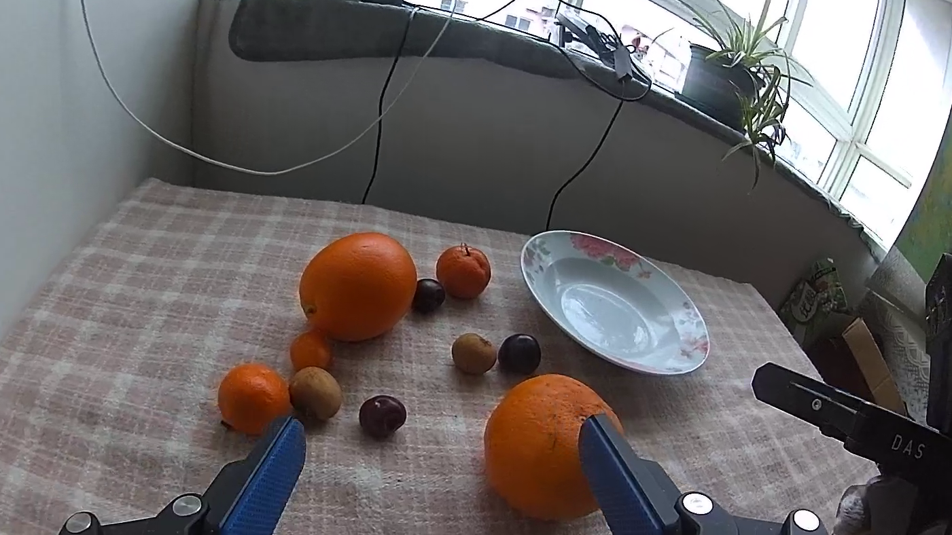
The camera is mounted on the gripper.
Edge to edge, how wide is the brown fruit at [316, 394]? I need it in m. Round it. 0.03 meters
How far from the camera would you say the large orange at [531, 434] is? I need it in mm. 173 millimeters
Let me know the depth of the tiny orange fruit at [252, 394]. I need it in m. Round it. 0.18 meters
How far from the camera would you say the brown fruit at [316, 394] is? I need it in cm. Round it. 20 centimeters
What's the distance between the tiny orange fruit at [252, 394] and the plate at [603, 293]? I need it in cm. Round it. 31 centimeters
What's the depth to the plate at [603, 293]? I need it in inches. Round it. 14 inches
